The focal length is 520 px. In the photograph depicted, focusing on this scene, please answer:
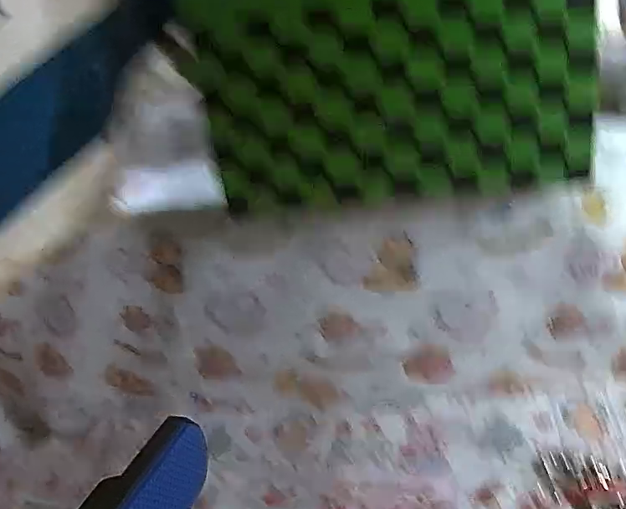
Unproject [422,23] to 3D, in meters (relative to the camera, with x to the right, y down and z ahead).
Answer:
(0.040, -0.092, 0.186)

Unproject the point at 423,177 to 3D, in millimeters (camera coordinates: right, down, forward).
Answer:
(47, -34, 219)

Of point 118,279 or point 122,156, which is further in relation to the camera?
point 118,279

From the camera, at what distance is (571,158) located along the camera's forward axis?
0.202m

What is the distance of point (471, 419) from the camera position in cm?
27.8

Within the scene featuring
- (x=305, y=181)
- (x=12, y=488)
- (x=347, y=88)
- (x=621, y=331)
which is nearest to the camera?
(x=347, y=88)

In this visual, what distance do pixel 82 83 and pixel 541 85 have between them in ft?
0.762

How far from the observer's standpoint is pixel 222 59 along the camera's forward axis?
208mm

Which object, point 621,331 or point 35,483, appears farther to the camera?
point 35,483

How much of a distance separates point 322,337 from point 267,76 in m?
0.150

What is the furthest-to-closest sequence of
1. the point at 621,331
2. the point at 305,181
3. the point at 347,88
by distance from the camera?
1. the point at 621,331
2. the point at 305,181
3. the point at 347,88

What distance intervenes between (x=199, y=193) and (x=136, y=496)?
0.724 feet

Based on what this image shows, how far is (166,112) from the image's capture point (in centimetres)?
36.5

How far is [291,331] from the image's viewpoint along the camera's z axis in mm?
294

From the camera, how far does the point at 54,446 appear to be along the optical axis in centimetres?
33.5

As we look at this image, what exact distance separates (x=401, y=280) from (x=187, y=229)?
0.394 feet

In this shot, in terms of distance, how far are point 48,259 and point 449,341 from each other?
0.254 m

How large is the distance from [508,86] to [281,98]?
9.5 cm

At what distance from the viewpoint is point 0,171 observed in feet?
0.804

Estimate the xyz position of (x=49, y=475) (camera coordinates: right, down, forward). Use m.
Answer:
(-0.192, 0.147, 0.303)

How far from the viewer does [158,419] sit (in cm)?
33.4

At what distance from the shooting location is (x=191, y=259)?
286 mm
